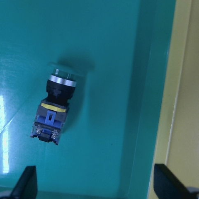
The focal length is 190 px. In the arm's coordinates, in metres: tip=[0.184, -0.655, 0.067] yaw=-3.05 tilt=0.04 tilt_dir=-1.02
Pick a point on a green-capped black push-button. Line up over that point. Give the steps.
Green-capped black push-button: pixel (53, 110)
Spot straight below the gripper: (91, 144)
Error right in the image ≈ -0.037 m
Error up in the image ≈ 0.046 m
Image right, in the arm's axes = (cos(yaw), sin(yaw)) = (cos(-3.05), sin(-3.05)) = (-0.996, -0.091)
Image up, in the arm's axes = (-sin(yaw), cos(yaw)) = (0.091, -0.996)
Move = error right * image right + error up * image up = -0.037 * (-0.996, -0.091) + 0.046 * (0.091, -0.996) = (0.041, -0.042) m
Goal = tip + move = (0.184, -0.655) + (0.041, -0.042) = (0.225, -0.697) m
Distance to move = sqrt(0.041^2 + (-0.042)^2) = 0.059 m
Lined up to begin with (within 0.02 m)? 0.059 >= 0.02, so no
